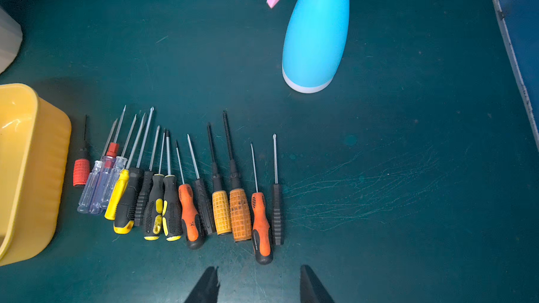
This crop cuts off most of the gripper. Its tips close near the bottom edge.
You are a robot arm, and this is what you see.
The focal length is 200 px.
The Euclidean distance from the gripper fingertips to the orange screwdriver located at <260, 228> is 166 mm.
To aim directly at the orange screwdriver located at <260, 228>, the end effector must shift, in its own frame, down.
